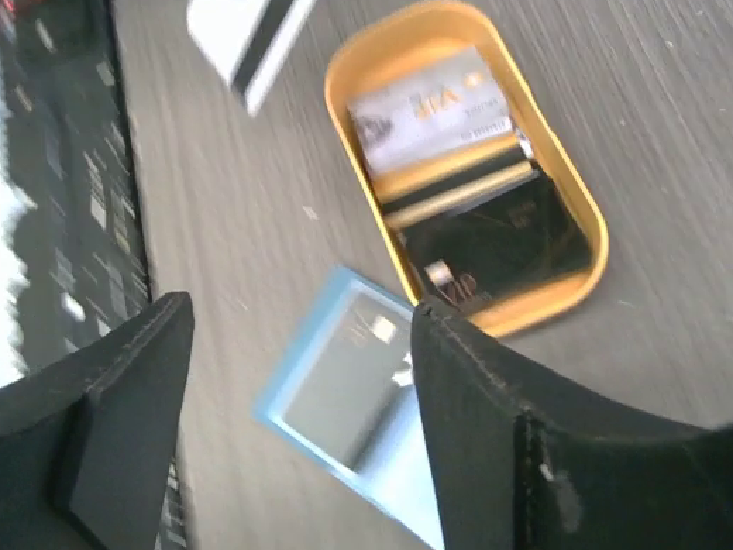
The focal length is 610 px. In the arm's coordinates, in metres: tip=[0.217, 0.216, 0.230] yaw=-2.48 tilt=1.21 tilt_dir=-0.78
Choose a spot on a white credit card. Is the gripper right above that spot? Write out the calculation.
White credit card: pixel (248, 16)
Going straight down, the gripper lands at: (425, 378)
Offset right in the picture: about -0.033 m
Offset up in the picture: about 0.119 m
Picture right, in the arm's axes = (cos(yaw), sin(yaw)) = (cos(-2.48), sin(-2.48)) = (-0.789, -0.614)
Picture up, in the arm's axes = (-sin(yaw), cos(yaw)) = (0.614, -0.789)
Move = offset right * picture right + offset up * picture up = -0.033 * (-0.789, -0.614) + 0.119 * (0.614, -0.789) = (0.099, -0.074) m
Target = tip + move = (0.217, 0.216) + (0.099, -0.074) = (0.316, 0.142) m
Length of the move = sqrt(0.099^2 + (-0.074)^2) = 0.124 m
Lined up (within 0.02 m)? 0.124 >= 0.02, so no
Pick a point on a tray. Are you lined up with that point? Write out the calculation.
Tray: pixel (430, 28)
Going straight down, the gripper lands at: (425, 378)
Offset right in the picture: about 0.020 m
Offset up in the picture: about 0.198 m
Picture right, in the arm's axes = (cos(yaw), sin(yaw)) = (cos(-2.48), sin(-2.48)) = (-0.789, -0.614)
Picture up, in the arm's axes = (-sin(yaw), cos(yaw)) = (0.614, -0.789)
Move = offset right * picture right + offset up * picture up = 0.020 * (-0.789, -0.614) + 0.198 * (0.614, -0.789) = (0.106, -0.169) m
Target = tip + move = (0.217, 0.216) + (0.106, -0.169) = (0.323, 0.047) m
Length of the move = sqrt(0.106^2 + (-0.169)^2) = 0.199 m
Lined up (within 0.02 m)? 0.199 >= 0.02, so no
